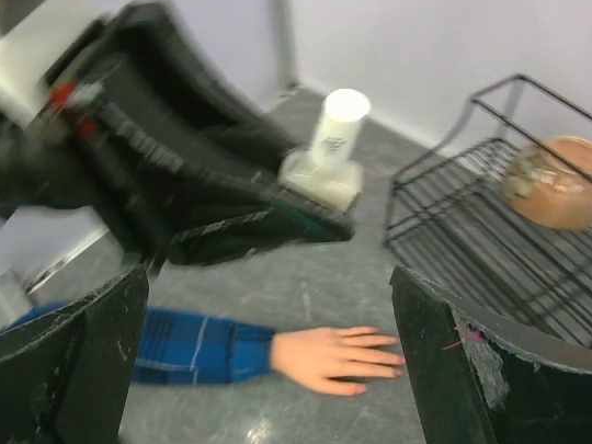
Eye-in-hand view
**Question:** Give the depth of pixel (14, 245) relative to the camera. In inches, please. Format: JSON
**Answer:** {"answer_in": 29.1}

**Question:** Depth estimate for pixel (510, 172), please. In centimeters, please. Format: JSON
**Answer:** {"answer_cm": 56.0}

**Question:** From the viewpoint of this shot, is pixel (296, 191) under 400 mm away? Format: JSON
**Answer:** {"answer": true}

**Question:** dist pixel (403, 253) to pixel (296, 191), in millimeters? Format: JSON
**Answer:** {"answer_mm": 544}

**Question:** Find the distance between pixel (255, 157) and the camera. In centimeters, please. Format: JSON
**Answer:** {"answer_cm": 20.4}

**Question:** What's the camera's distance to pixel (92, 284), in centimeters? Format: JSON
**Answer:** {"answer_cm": 72.9}

